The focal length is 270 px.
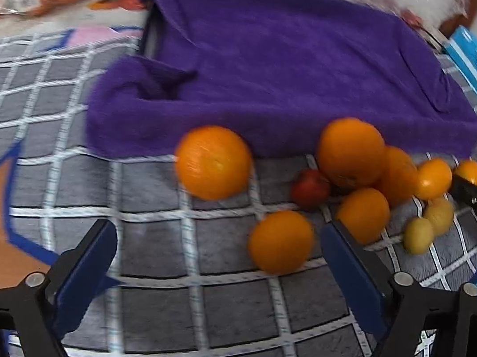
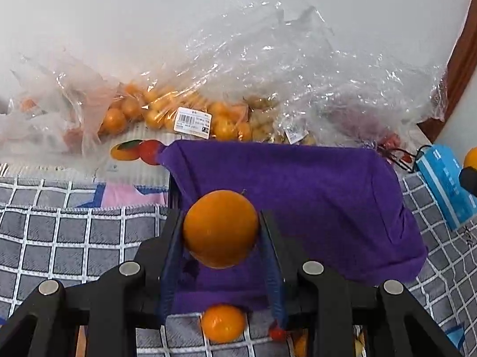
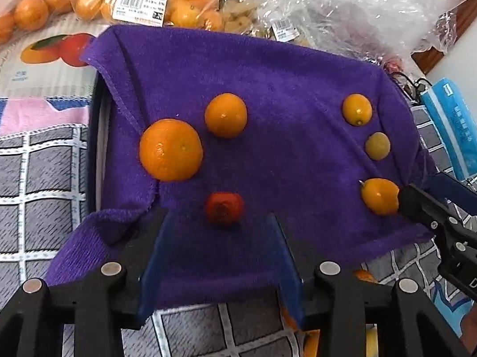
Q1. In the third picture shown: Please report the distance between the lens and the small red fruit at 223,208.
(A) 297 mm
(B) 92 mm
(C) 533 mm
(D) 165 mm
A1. D

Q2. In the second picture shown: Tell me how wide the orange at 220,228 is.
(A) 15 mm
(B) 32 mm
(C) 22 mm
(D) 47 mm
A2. B

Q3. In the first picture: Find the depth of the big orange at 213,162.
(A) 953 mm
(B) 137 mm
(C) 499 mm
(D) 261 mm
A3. B

